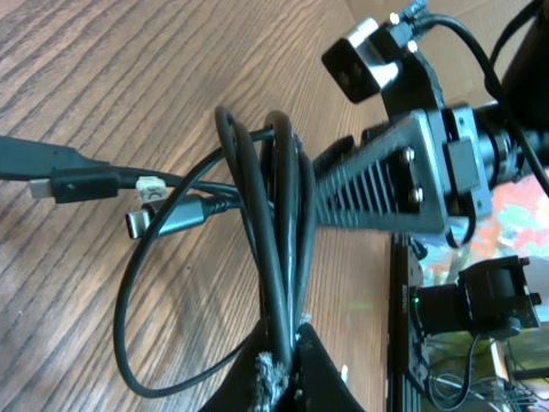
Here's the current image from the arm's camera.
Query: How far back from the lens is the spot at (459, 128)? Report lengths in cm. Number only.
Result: 19.1
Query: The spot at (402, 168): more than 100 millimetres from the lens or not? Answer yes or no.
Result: yes
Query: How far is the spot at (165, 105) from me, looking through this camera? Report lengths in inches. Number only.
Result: 9.9
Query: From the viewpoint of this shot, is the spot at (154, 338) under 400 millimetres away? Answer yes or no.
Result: yes
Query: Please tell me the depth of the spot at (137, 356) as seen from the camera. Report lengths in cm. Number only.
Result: 19.0
